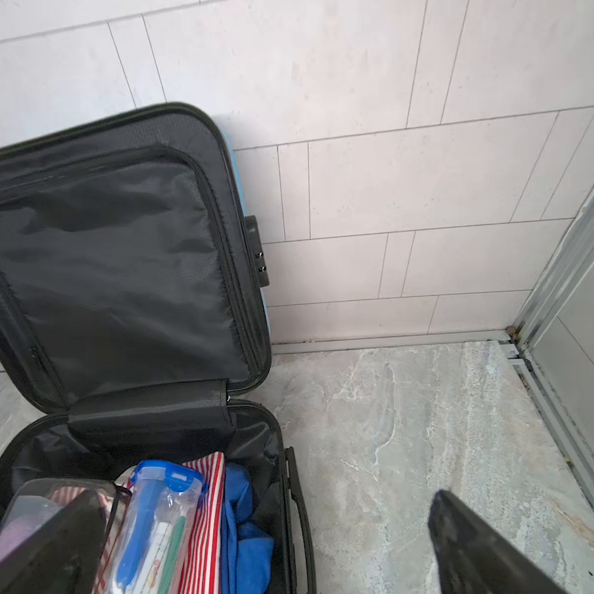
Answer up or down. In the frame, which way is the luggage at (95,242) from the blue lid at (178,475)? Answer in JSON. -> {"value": "up"}
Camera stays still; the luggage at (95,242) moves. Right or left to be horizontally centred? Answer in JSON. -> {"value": "right"}
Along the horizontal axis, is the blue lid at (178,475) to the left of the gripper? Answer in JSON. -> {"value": true}
